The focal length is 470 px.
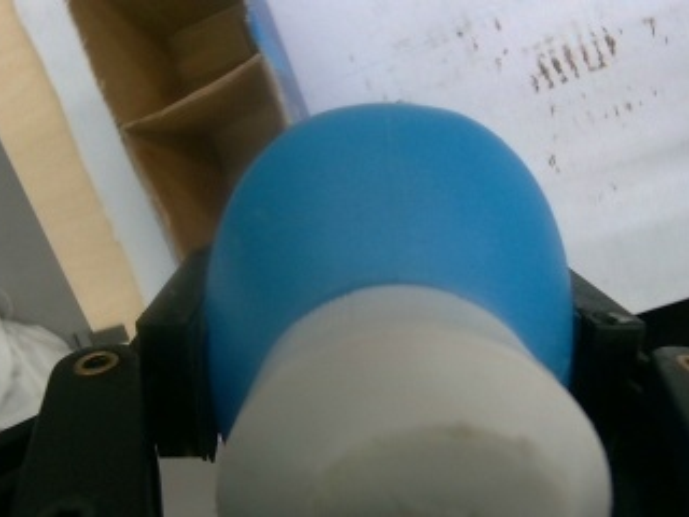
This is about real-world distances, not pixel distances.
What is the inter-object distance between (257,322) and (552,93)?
16.41 inches

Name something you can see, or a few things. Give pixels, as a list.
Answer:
- cardboard box (194, 119)

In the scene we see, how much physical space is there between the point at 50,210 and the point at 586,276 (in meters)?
0.539

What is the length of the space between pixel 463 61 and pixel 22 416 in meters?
1.401

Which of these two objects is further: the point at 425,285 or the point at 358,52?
the point at 358,52

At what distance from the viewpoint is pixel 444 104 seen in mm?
418

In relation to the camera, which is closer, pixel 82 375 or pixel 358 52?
pixel 82 375

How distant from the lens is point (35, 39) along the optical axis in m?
0.433

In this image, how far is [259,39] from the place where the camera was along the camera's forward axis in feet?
0.878

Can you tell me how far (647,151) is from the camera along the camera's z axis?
41.8 cm

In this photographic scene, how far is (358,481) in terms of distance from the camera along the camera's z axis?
48 millimetres

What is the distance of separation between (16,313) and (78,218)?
3.199 ft

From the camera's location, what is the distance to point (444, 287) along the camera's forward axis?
72 millimetres

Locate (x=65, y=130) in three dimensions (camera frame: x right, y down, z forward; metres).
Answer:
(-0.280, -0.129, 0.454)

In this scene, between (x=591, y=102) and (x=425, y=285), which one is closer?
(x=425, y=285)

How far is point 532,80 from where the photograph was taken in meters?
0.410

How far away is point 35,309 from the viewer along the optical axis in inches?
47.51

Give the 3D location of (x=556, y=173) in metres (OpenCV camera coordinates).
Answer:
(0.189, -0.076, 0.425)
